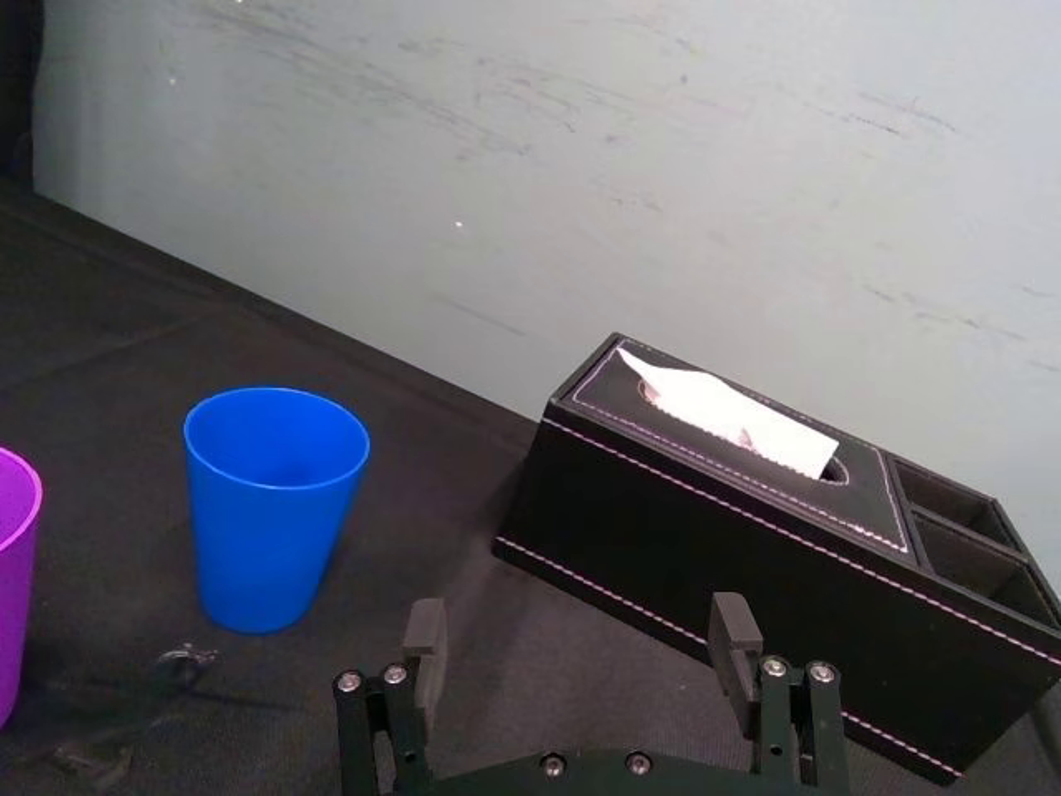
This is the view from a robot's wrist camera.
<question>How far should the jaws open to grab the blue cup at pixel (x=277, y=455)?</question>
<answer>0.053 meters</answer>
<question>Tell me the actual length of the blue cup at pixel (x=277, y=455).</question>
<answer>0.095 meters</answer>
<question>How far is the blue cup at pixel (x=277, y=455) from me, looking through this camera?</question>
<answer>0.272 meters</answer>
